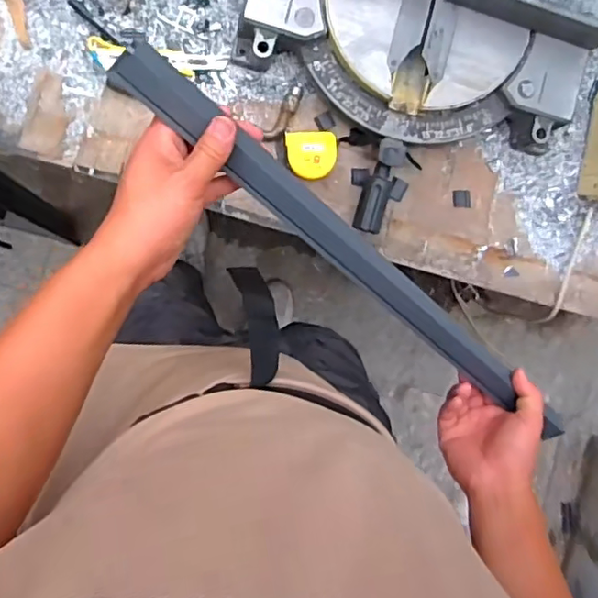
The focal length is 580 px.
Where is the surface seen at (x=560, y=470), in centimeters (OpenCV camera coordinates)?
(77.4, 48.7, 174.1)

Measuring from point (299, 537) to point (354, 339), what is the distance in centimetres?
127.9

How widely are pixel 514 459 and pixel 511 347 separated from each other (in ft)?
3.557

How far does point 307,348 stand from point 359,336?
0.723m

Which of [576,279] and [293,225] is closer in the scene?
[293,225]

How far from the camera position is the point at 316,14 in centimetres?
70.5

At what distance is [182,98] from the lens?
1.433 ft

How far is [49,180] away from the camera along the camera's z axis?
141.6 centimetres

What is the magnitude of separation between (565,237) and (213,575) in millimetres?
771

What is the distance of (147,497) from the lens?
0.307 meters

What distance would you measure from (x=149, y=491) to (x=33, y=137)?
0.602m

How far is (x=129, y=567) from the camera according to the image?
0.870 feet

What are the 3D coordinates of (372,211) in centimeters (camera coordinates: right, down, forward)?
(10.2, -12.4, 76.8)

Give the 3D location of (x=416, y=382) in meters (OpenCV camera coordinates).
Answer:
(0.328, 0.217, 1.611)

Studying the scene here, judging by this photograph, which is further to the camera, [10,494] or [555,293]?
[555,293]

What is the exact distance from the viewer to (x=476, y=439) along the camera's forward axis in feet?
2.176

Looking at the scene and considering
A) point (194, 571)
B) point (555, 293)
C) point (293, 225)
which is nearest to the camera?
point (194, 571)

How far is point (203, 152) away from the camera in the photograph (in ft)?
1.422

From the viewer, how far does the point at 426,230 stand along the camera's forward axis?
2.757 feet

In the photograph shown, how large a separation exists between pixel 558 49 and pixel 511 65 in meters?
0.070

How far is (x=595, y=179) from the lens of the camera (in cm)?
82.7

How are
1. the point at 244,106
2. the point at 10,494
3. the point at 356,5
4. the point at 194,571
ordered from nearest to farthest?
1. the point at 194,571
2. the point at 10,494
3. the point at 356,5
4. the point at 244,106

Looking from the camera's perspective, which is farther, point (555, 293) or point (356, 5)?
point (555, 293)
